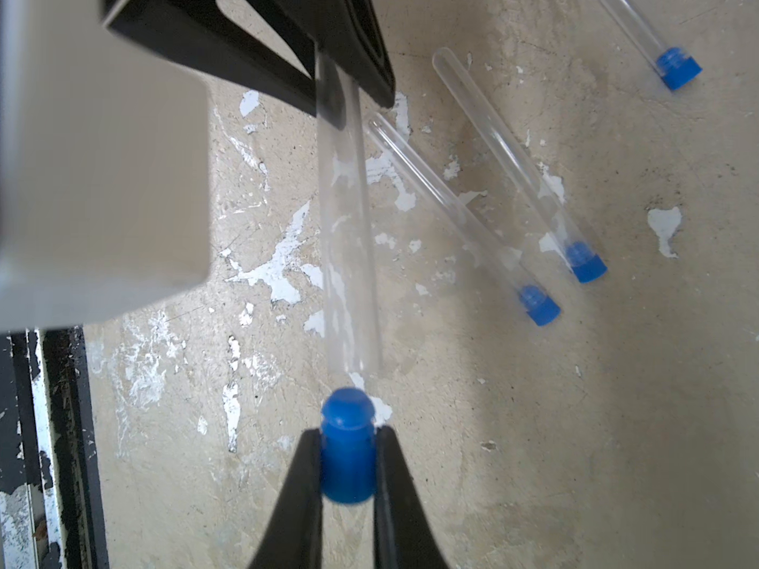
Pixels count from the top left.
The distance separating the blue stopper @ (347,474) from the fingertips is 12 millimetres.
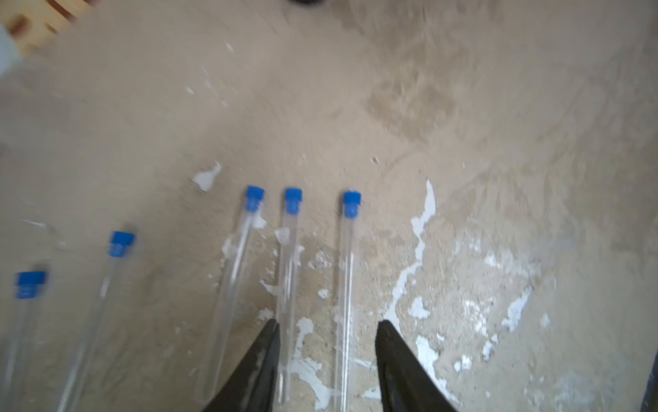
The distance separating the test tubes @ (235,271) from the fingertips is 136 millimetres.
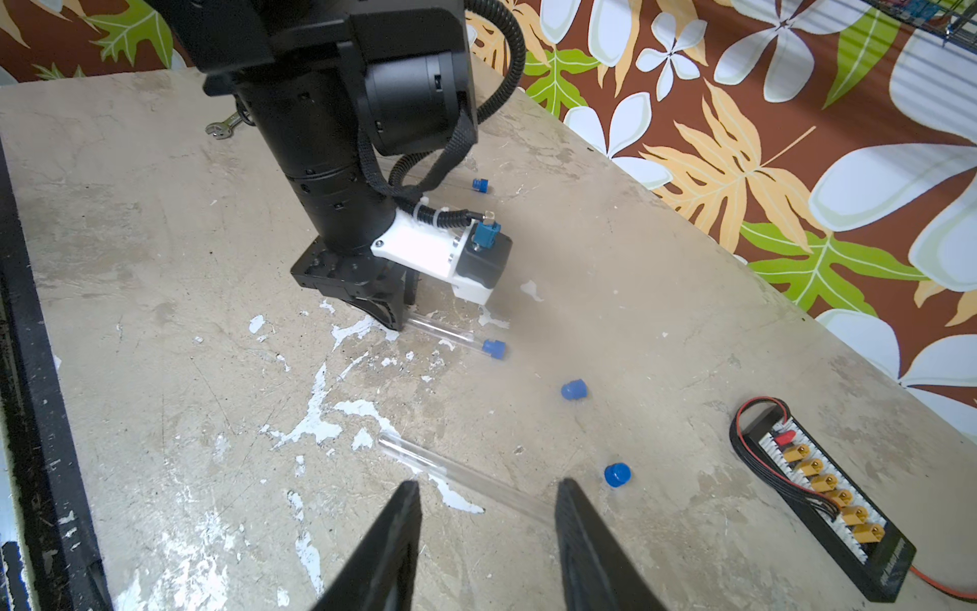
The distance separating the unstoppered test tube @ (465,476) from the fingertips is 191 millimetres.
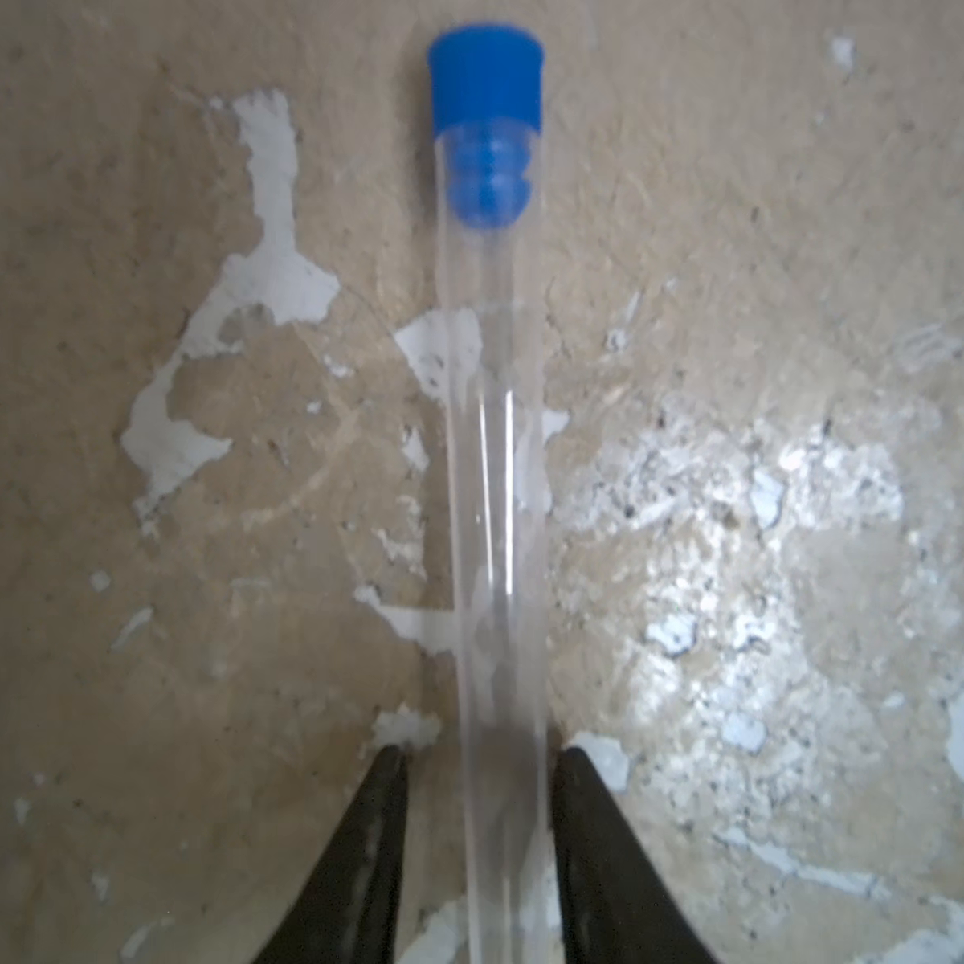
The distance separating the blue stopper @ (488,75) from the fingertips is 103 millimetres.
